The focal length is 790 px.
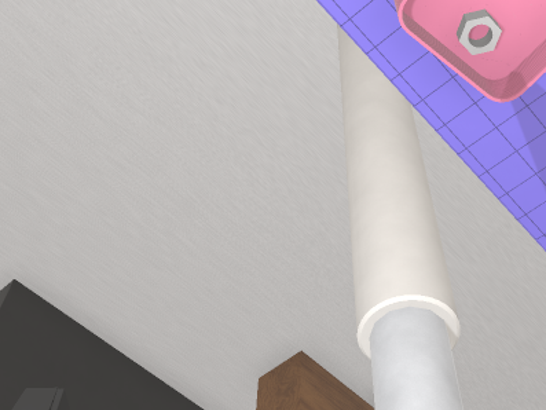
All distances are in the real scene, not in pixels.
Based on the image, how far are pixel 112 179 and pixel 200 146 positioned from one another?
0.680ft

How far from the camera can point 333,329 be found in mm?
1917

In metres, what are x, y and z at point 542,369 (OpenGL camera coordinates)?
(0.689, -0.421, -1.971)

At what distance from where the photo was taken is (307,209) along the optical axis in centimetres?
171.6

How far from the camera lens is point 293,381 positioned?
74.55 inches

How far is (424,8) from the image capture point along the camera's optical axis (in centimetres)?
52.8

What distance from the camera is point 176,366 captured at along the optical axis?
6.586ft

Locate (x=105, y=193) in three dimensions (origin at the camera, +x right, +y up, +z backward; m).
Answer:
(-0.355, 0.026, -1.714)

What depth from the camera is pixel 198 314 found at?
74.95 inches

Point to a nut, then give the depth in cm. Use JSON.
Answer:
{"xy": [486, 40], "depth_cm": 53.1}

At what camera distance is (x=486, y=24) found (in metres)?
0.517

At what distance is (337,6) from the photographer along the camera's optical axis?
0.533 meters
